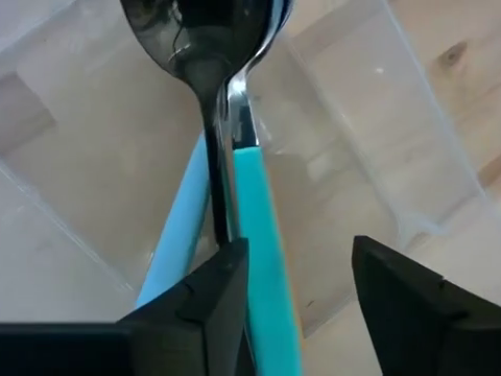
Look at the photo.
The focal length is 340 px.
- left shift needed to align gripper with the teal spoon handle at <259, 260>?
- yes
